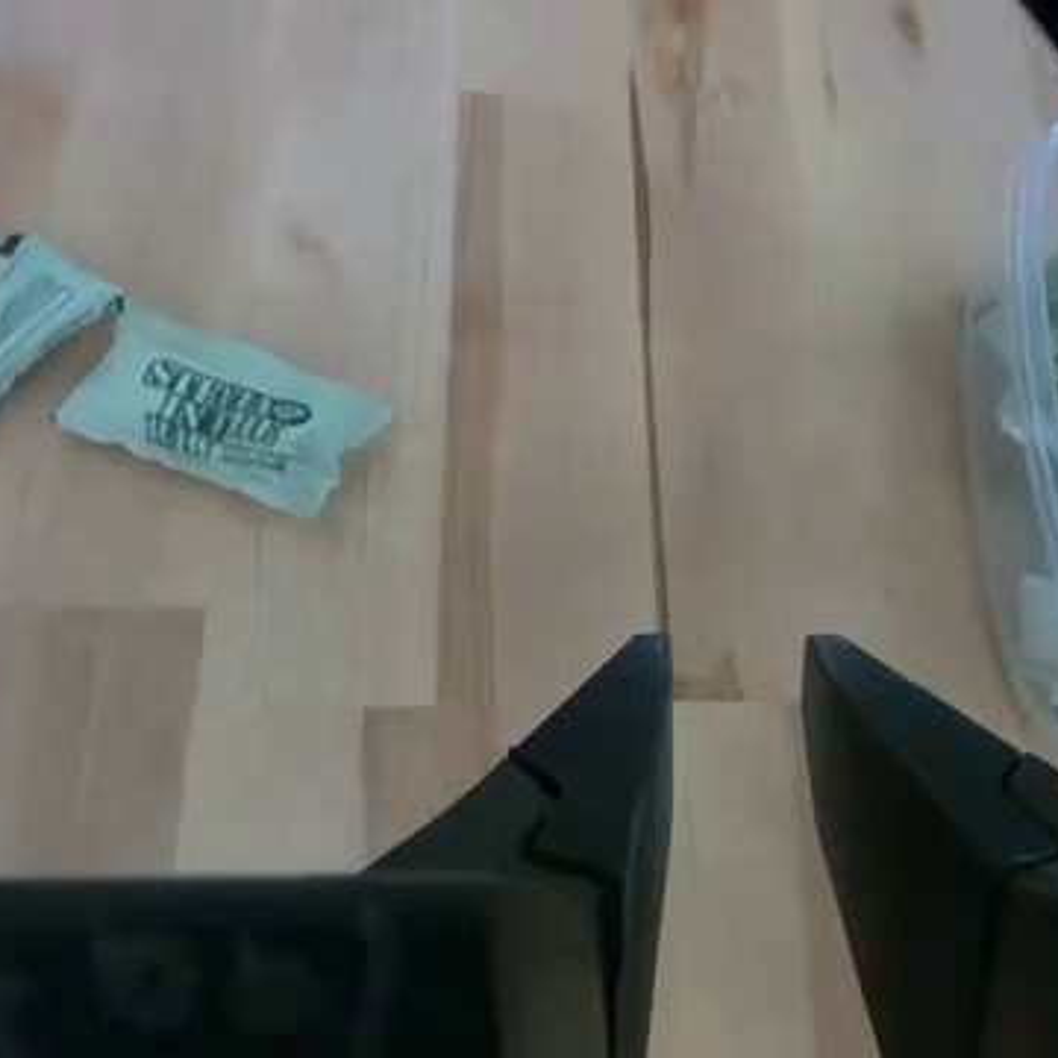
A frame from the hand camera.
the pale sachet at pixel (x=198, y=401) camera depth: 0.190 metres.
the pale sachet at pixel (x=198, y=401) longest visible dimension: 0.050 metres.
